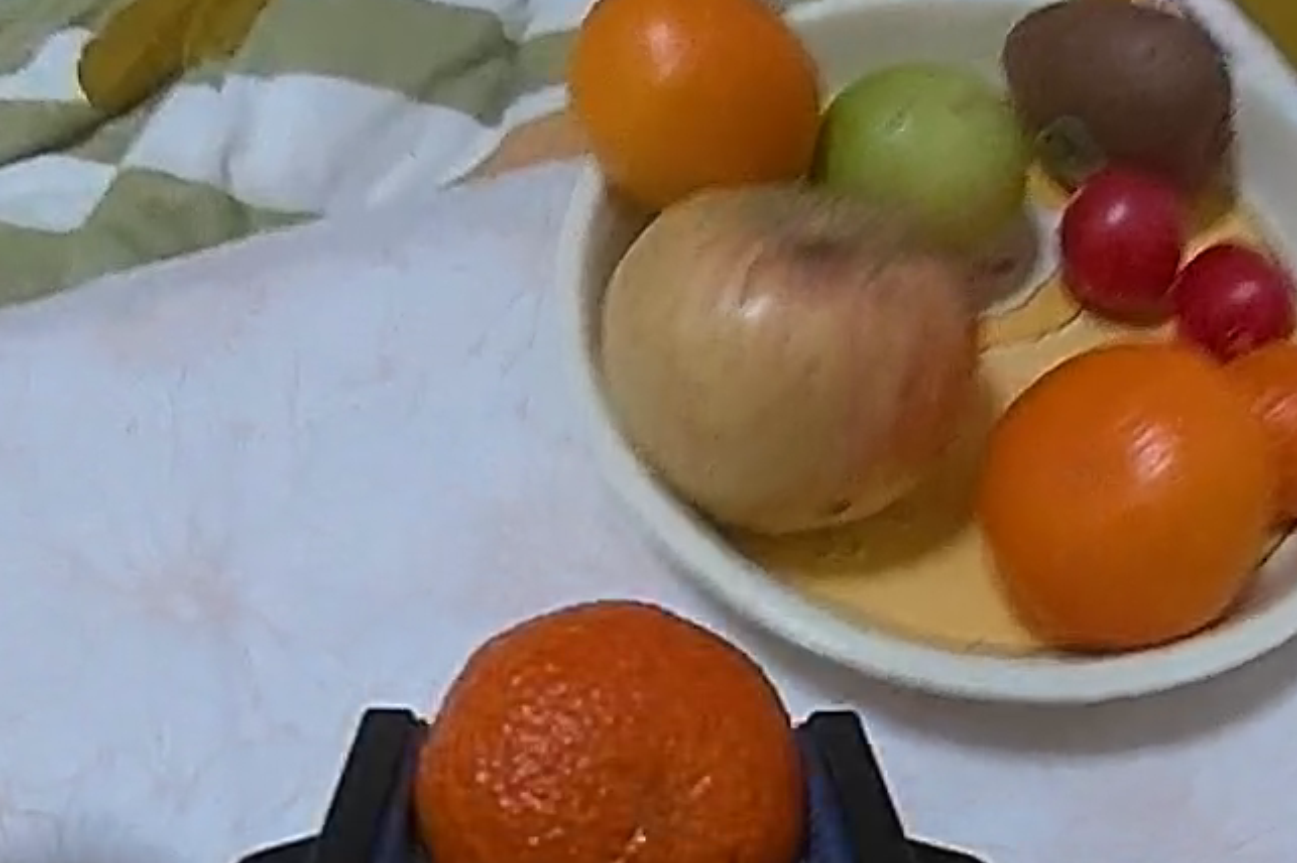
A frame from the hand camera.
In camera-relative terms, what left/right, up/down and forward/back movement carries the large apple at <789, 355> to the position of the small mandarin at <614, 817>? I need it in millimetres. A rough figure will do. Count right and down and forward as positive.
[-31, 45, -108]
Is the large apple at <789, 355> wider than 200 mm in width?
no
